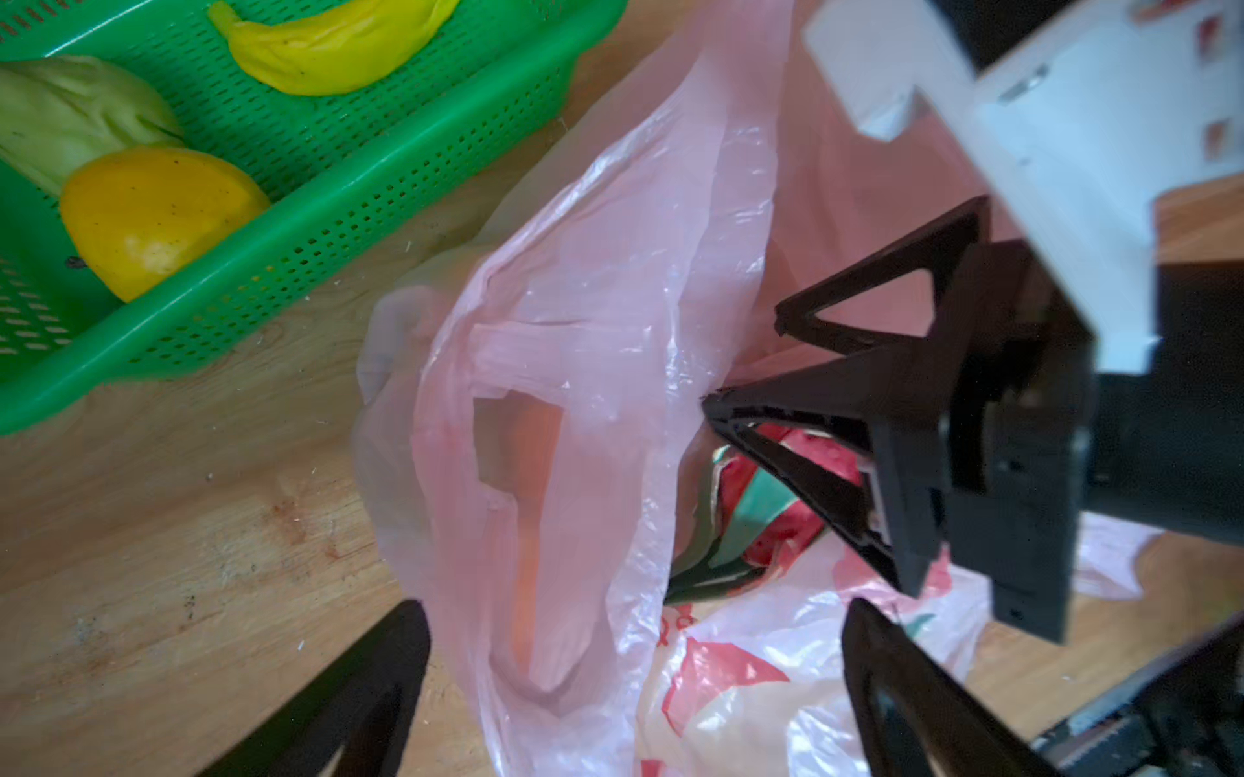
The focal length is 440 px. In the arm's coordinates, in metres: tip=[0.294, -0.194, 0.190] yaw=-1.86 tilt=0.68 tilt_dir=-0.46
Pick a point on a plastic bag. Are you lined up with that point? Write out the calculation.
Plastic bag: at (591, 283)
Going straight down, the gripper lands at: (609, 577)
Gap right in the image ≈ -0.007 m
Gap up in the image ≈ 0.082 m
Image right, in the arm's axes = (cos(yaw), sin(yaw)) = (cos(-1.86), sin(-1.86)) = (-0.285, -0.958)
Image up, in the arm's axes = (-sin(yaw), cos(yaw)) = (0.958, -0.285)
Move = gap right × image right + gap up × image up = -0.007 × (-0.285, -0.958) + 0.082 × (0.958, -0.285) = (0.081, -0.017) m
Goal = tip + move = (0.294, -0.194) + (0.081, -0.017) = (0.375, -0.211) m
Length of the move = √(0.081² + (-0.017)²) = 0.083 m
Lined up (within 0.02 m)? 0.083 ≥ 0.02, so no
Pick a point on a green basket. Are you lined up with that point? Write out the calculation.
Green basket: at (338, 202)
Going straight down, the gripper lands at: (609, 577)
Gap right in the image ≈ -0.108 m
Gap up in the image ≈ 0.132 m
Image right, in the arm's axes = (cos(yaw), sin(yaw)) = (cos(-1.86), sin(-1.86)) = (-0.285, -0.958)
Image up, in the arm's axes = (-sin(yaw), cos(yaw)) = (0.958, -0.285)
Move = gap right × image right + gap up × image up = -0.108 × (-0.285, -0.958) + 0.132 × (0.958, -0.285) = (0.157, 0.066) m
Goal = tip + move = (0.294, -0.194) + (0.157, 0.066) = (0.451, -0.128) m
Length of the move = √(0.157² + 0.066²) = 0.170 m
Lined up (within 0.02 m)? 0.170 ≥ 0.02, so no
